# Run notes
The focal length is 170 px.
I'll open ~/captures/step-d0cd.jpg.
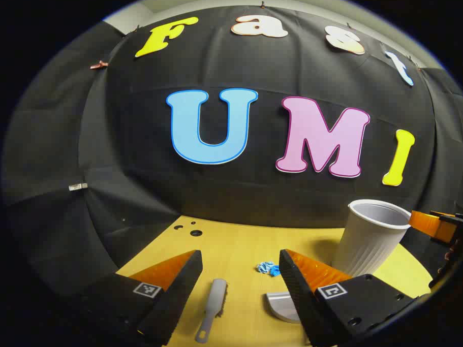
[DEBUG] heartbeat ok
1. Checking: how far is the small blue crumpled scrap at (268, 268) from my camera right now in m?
0.400
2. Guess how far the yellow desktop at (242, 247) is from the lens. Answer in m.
0.545
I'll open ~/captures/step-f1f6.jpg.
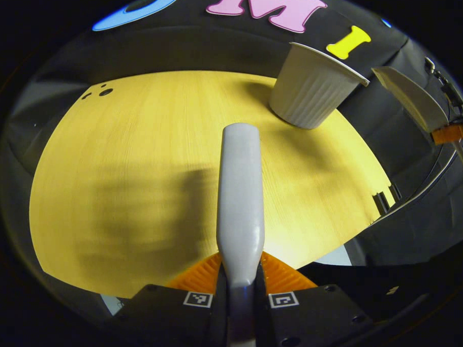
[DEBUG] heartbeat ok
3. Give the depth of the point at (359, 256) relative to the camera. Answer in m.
0.781
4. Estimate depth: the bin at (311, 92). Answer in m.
0.292
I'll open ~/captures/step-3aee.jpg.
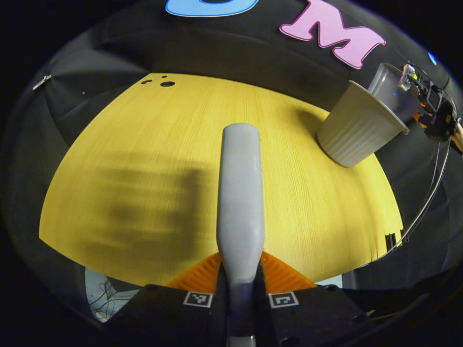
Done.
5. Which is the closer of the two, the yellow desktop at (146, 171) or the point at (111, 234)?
point at (111, 234)
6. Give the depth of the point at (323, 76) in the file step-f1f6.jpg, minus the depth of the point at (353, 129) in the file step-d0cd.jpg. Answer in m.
-0.202
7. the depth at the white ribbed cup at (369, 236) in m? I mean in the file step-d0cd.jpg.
0.247
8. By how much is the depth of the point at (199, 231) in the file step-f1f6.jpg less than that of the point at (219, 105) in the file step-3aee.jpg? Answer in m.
0.227
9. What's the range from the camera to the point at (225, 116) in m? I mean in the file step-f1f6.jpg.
0.364
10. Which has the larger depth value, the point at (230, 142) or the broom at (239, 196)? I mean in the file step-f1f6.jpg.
point at (230, 142)
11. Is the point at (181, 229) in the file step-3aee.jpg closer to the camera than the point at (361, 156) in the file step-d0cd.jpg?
Yes.
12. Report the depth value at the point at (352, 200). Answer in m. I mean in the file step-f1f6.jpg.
0.297
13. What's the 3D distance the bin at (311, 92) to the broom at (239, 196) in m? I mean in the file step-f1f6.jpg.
0.333
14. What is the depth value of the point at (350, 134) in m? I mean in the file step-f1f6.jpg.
0.470
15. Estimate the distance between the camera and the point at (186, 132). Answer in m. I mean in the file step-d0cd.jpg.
0.563
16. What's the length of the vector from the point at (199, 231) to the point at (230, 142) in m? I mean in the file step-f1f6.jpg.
0.150
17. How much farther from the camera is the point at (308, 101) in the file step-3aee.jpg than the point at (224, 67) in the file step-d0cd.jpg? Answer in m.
0.138
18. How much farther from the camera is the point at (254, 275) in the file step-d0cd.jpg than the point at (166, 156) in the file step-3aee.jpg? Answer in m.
0.095
